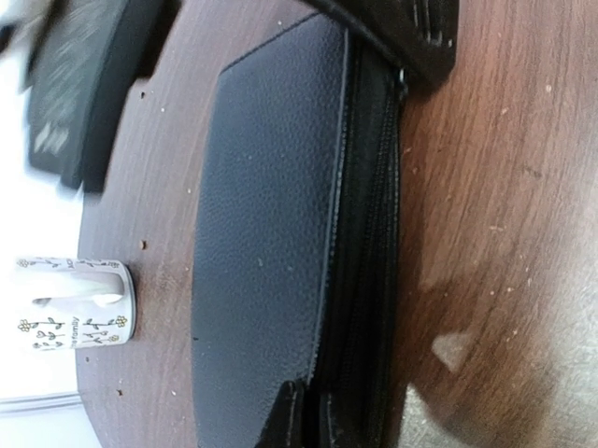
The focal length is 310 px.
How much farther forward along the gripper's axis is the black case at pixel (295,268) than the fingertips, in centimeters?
Approximately 2.8 centimeters.
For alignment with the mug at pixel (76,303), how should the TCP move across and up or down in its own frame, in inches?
Left by 7.7 inches / down by 2.1 inches.
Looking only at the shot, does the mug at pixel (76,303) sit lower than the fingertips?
Nope.
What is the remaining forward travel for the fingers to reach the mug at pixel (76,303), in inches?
Approximately 4.0 inches.
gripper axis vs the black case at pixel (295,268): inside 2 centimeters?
Nope.
